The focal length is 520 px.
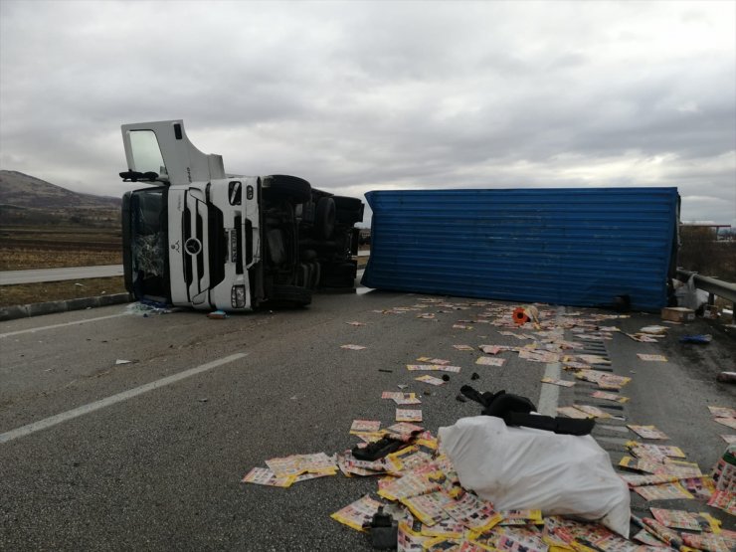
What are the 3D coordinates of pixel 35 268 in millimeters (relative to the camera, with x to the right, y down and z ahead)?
(-9544, -228, 14867)

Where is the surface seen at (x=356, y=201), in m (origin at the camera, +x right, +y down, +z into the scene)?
(-0.27, -1.79, 12.42)

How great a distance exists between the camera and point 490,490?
7.81 feet

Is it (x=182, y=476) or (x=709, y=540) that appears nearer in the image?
(x=709, y=540)

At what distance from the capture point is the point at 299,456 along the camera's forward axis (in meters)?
2.96

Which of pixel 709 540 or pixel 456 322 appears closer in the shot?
pixel 709 540

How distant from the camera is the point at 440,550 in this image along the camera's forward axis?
213 cm

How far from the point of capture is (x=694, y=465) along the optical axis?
294 cm

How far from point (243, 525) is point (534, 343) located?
4.83 m

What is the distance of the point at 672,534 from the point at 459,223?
9594 mm

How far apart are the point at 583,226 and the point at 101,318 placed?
881cm

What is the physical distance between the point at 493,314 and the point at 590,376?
402 cm

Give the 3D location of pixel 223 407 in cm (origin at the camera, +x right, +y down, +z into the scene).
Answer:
(-105, 96, 377)

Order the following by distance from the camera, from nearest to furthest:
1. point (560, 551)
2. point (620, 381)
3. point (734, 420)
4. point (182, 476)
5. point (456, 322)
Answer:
point (560, 551), point (182, 476), point (734, 420), point (620, 381), point (456, 322)

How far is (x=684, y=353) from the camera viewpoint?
20.0 feet

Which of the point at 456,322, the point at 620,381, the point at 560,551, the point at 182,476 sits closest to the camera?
the point at 560,551

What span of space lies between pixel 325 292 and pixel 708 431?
8.89 m

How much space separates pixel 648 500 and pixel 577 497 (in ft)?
1.97

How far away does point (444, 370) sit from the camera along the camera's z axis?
4.93 meters

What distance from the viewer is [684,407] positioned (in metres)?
4.04

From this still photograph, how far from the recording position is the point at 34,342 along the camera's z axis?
19.9ft

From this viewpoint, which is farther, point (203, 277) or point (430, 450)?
point (203, 277)

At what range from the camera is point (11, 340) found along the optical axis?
6191 mm
